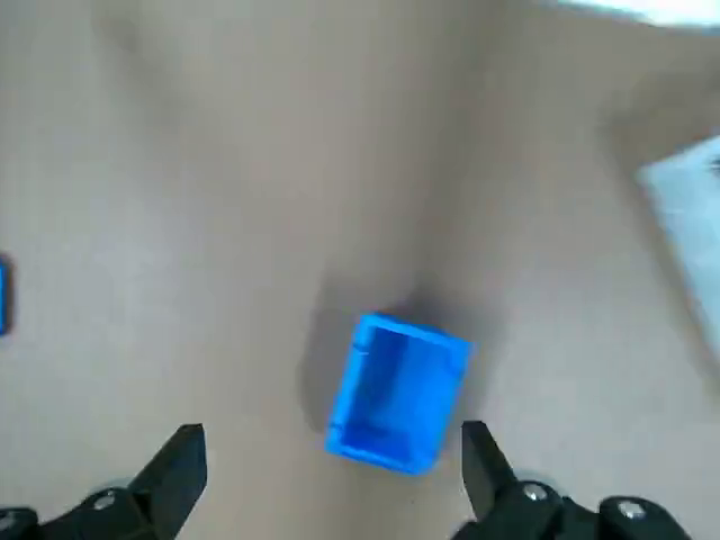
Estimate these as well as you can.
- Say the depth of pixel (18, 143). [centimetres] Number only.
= 51.4
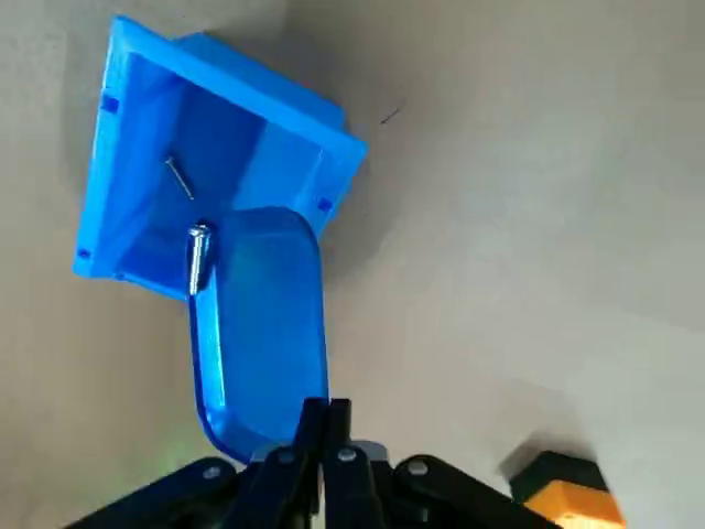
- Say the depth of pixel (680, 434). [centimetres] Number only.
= 42.1
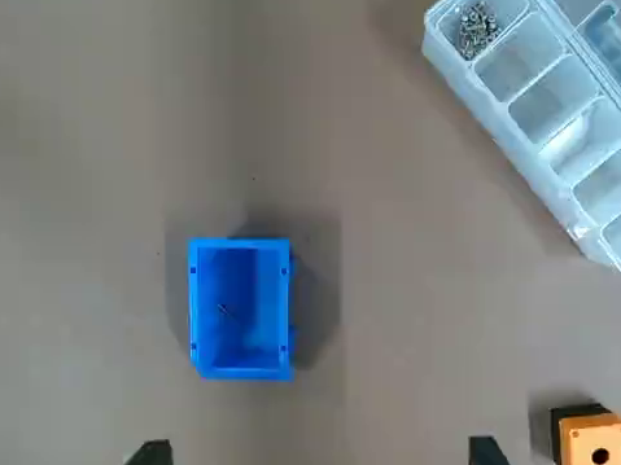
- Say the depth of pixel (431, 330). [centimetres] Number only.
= 62.6
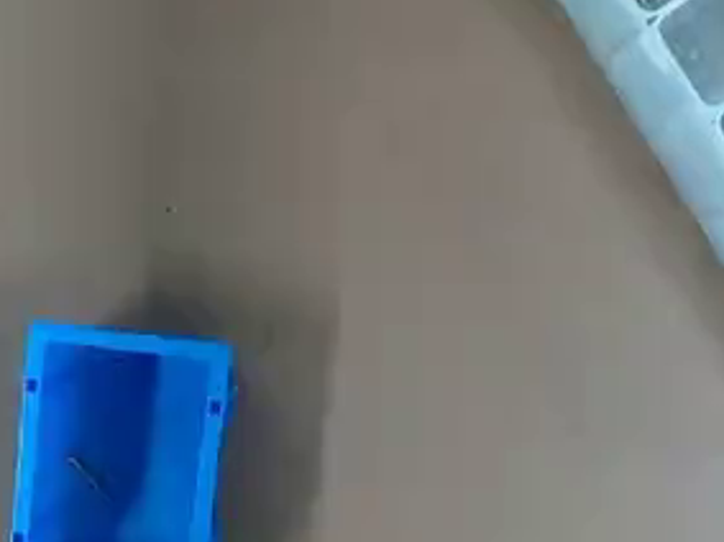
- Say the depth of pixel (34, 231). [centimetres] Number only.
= 60.4
